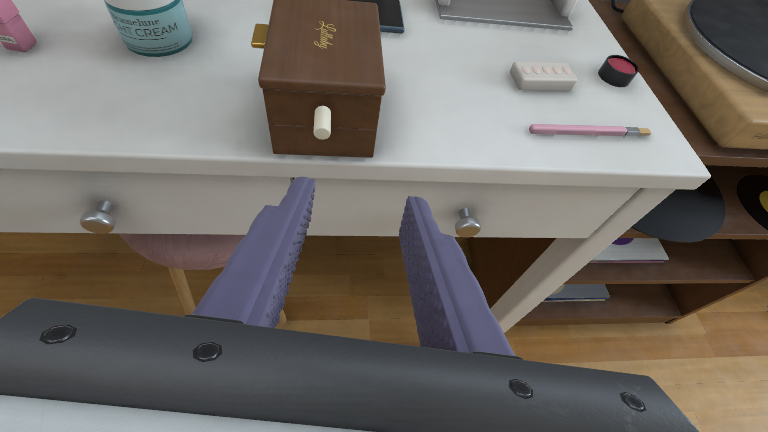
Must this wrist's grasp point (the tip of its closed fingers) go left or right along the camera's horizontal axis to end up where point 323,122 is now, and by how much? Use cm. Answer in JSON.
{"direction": "left", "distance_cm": 2.9}

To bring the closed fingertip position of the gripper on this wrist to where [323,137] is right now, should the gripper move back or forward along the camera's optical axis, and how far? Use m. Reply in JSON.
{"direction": "forward", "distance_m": 0.070}

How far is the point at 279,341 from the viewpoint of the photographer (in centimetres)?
7.3

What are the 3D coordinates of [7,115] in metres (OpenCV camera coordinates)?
(-0.324, -0.087, 0.331)

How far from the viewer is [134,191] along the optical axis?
37.7 centimetres

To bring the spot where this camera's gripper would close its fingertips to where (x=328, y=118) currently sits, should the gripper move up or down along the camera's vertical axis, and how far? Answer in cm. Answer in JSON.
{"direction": "up", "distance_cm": 6.6}

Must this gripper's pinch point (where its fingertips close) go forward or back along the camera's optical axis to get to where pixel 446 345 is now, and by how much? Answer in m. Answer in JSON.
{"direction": "back", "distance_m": 0.101}

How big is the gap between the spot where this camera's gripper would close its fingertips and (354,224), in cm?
24.3

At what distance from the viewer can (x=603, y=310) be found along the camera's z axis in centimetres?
107.5

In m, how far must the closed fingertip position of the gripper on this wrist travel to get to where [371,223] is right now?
0.243

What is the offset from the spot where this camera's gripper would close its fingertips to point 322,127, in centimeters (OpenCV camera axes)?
(-3.0, -5.8, 6.3)

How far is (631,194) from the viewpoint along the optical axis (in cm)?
43.4

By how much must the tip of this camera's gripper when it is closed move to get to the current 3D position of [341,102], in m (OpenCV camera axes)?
(-0.019, -0.084, 0.092)

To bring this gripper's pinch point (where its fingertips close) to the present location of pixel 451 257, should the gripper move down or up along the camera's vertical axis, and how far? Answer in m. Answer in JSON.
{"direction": "down", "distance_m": 0.020}

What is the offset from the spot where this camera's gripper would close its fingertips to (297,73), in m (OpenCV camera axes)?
(-0.050, -0.101, 0.076)

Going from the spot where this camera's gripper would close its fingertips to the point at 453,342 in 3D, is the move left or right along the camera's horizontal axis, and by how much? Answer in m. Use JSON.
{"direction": "right", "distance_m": 0.032}

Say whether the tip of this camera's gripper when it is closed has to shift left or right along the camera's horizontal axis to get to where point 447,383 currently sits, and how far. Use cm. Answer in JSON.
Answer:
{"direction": "right", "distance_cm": 2.6}

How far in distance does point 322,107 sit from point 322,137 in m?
0.023

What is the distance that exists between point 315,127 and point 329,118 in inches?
0.57
